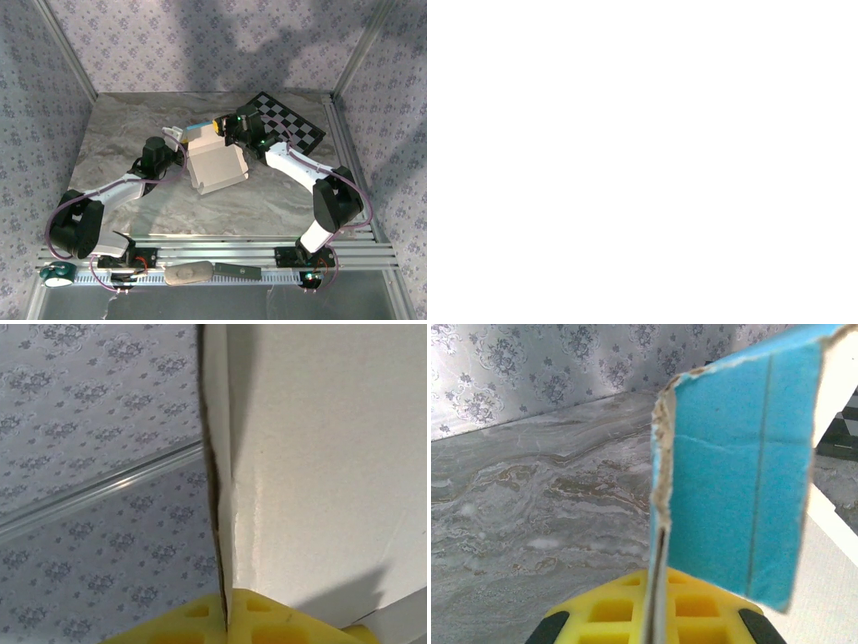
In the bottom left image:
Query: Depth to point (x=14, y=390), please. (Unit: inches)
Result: 18.5
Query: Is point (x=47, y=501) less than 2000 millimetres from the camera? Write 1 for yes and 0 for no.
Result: 1
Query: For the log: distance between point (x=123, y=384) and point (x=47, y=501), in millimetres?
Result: 317
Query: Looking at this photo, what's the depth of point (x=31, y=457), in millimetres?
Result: 598
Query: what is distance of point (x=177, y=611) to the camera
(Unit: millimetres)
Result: 81
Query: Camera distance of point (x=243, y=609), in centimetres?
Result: 8.0
